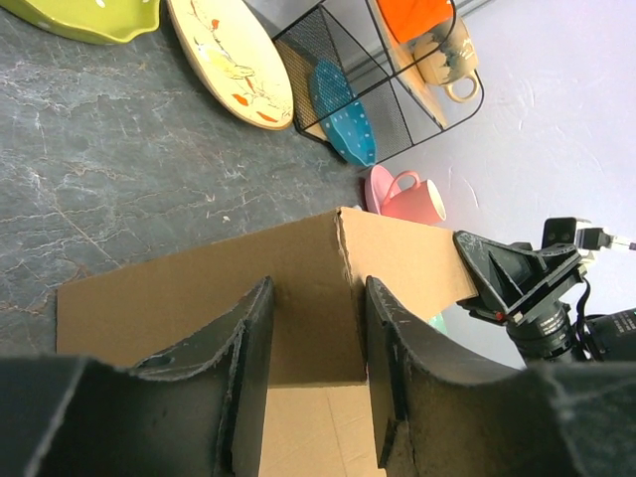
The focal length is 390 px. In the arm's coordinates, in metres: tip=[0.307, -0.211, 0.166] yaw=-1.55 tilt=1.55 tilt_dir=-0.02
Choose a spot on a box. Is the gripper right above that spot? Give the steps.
Box: at (122, 315)
Going straight down, the gripper lands at: (319, 288)
Gap right in the picture: about -0.021 m
Gap up in the picture: about 0.009 m, ignoring height (the point only appears below the landing spot because of the viewpoint)
Picture right, in the arm's axes = (cos(yaw), sin(yaw)) = (cos(-1.55), sin(-1.55)) = (0.021, -1.000)
Picture up, in the arm's axes = (-sin(yaw), cos(yaw)) = (1.000, 0.021)
Move = gap right * picture right + gap up * picture up = -0.021 * (0.021, -1.000) + 0.009 * (1.000, 0.021) = (0.009, 0.021) m
New position = tip + move = (0.307, -0.211) + (0.009, 0.021) = (0.316, -0.190) m
Distance to move = sqrt(0.009^2 + 0.021^2) = 0.023 m
Lined up (within 0.02 m)? 0.023 >= 0.02, so no
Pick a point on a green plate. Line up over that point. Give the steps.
Green plate: at (102, 22)
Going straight down, the gripper lands at: (319, 288)
Gap right in the picture: about -0.091 m
Gap up in the picture: about 0.248 m
Picture right, in the arm's axes = (cos(yaw), sin(yaw)) = (cos(-1.55), sin(-1.55)) = (0.021, -1.000)
Picture up, in the arm's axes = (-sin(yaw), cos(yaw)) = (1.000, 0.021)
Move = gap right * picture right + gap up * picture up = -0.091 * (0.021, -1.000) + 0.248 * (1.000, 0.021) = (0.246, 0.096) m
New position = tip + move = (0.307, -0.211) + (0.246, 0.096) = (0.553, -0.115) m
Distance to move = sqrt(0.246^2 + 0.096^2) = 0.264 m
Lined up before moving (within 0.02 m)? 0.264 >= 0.02, so no
